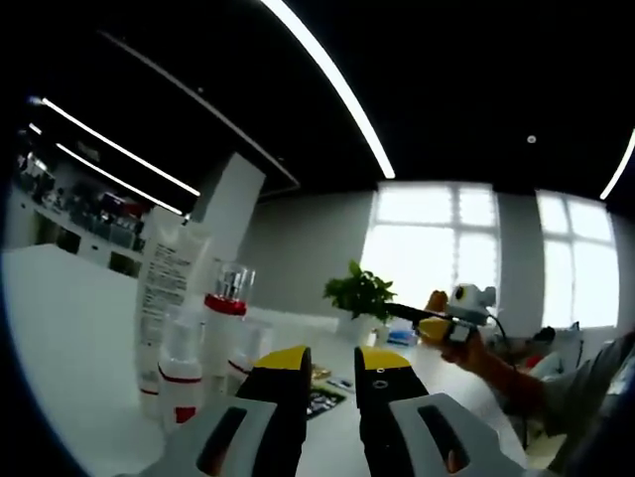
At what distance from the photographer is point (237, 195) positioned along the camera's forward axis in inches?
110.59

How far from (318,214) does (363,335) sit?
99.39 inches

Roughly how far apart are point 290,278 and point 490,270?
8.821 ft

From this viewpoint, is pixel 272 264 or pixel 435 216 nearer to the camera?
pixel 435 216

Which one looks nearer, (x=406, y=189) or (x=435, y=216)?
(x=435, y=216)

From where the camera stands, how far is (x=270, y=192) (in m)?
3.879

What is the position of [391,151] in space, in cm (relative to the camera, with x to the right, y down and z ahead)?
(86.0, -134.3, 254.5)

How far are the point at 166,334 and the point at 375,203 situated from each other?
301.8 centimetres

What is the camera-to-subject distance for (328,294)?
1.097m

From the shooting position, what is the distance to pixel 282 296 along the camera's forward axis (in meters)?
3.006

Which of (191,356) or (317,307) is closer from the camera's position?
(191,356)

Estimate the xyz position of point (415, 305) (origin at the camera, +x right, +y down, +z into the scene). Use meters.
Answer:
(1.002, 0.631, 2.221)

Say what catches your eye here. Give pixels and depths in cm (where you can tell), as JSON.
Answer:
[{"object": "small red-banded bottle", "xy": [181, 377], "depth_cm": 8.5}, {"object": "potted plant", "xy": [362, 294], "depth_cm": 97.7}, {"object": "white table", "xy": [70, 338]}, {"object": "tall white tube", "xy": [164, 287], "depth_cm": 12.2}]

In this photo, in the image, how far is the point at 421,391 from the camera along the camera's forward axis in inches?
2.41

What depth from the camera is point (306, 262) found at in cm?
302.5

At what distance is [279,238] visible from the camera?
342.4 centimetres

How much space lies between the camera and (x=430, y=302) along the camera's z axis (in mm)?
1187

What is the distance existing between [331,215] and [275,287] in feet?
4.566
